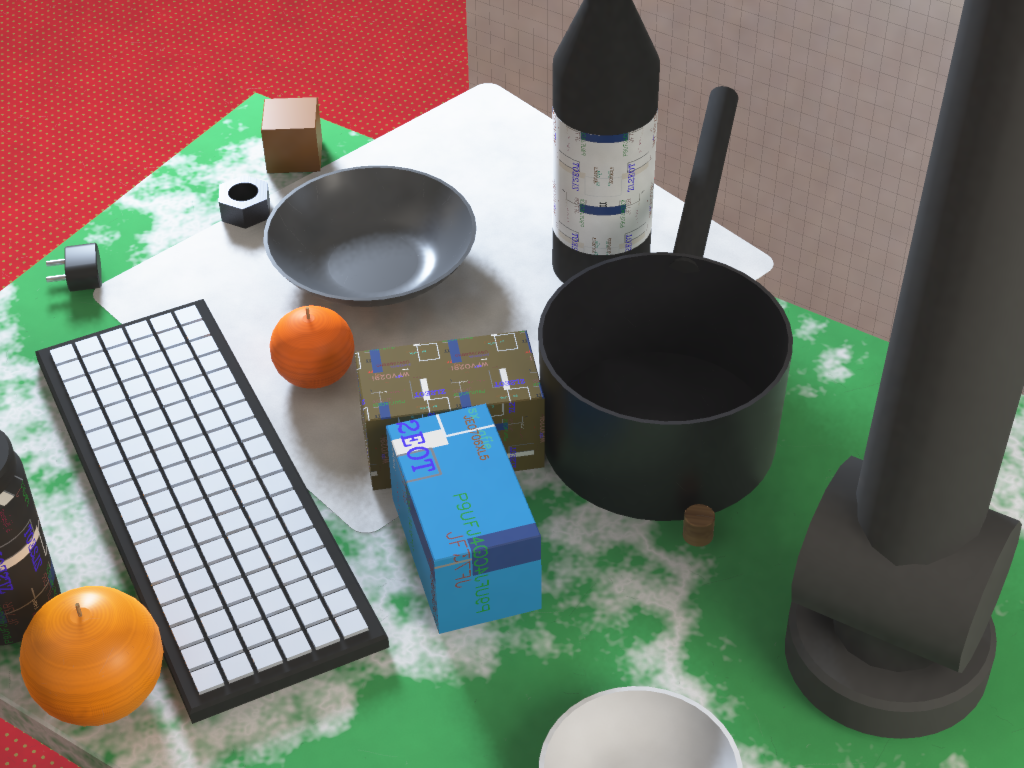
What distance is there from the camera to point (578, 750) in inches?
41.44

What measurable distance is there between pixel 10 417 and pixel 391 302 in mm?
286

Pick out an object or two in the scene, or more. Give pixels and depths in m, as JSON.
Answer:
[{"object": "box", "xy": [464, 518], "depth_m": 1.102}, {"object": "plug", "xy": [79, 267], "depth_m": 1.357}]

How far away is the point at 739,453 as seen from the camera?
116.7 cm

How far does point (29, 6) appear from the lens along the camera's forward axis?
292.6 centimetres

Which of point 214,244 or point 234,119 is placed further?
point 234,119

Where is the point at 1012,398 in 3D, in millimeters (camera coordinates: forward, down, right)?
(934, 8, 263)

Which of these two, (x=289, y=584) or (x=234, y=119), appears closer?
(x=289, y=584)

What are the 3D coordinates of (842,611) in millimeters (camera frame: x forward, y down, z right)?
(1030, 132, 192)

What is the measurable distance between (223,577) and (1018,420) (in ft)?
1.852

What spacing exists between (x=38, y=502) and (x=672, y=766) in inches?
18.59

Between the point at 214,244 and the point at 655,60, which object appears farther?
the point at 214,244

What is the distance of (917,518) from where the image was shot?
3.207 ft

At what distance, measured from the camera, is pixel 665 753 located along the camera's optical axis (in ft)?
3.469

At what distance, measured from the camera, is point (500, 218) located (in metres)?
1.427

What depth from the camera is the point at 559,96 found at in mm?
1255

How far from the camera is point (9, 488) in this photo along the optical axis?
1053 mm

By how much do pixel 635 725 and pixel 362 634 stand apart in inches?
7.10
